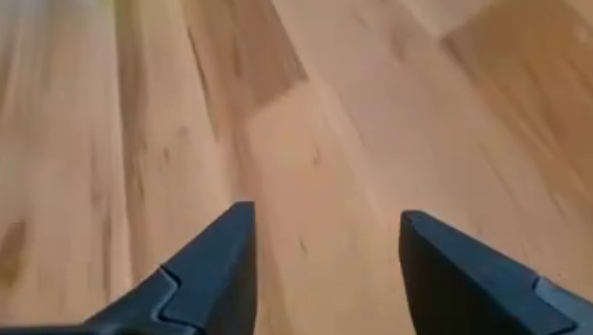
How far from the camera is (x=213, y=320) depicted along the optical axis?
0.212 feet

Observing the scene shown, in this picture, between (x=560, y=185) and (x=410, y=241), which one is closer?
(x=410, y=241)

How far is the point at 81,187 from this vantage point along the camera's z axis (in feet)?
0.78

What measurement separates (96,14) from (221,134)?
0.17 meters

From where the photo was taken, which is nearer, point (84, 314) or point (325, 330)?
point (325, 330)

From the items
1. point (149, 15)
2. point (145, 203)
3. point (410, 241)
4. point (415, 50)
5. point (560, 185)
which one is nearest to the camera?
point (410, 241)

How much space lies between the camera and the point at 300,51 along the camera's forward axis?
0.21 metres

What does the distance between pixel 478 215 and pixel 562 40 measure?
60mm

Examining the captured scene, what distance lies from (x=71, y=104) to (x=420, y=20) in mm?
189

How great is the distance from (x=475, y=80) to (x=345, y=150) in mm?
46

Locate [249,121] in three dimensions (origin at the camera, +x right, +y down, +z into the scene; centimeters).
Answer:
(-1.8, -1.8, 20.4)

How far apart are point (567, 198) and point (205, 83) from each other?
0.499ft

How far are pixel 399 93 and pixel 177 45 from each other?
5.13 inches

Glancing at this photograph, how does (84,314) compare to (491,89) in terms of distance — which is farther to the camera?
(84,314)

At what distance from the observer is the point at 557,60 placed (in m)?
0.15

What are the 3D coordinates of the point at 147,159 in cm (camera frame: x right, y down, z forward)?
(-6.2, -0.4, 22.3)

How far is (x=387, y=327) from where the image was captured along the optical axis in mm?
138

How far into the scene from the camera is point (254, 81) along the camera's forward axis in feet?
0.71

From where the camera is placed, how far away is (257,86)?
0.21m

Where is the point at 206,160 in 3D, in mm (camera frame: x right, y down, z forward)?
(-34, -3, 205)

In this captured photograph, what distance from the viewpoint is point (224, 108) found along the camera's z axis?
0.22 meters

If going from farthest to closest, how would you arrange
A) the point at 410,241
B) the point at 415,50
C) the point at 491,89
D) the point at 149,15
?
1. the point at 149,15
2. the point at 415,50
3. the point at 491,89
4. the point at 410,241

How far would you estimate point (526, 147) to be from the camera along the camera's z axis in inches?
5.67
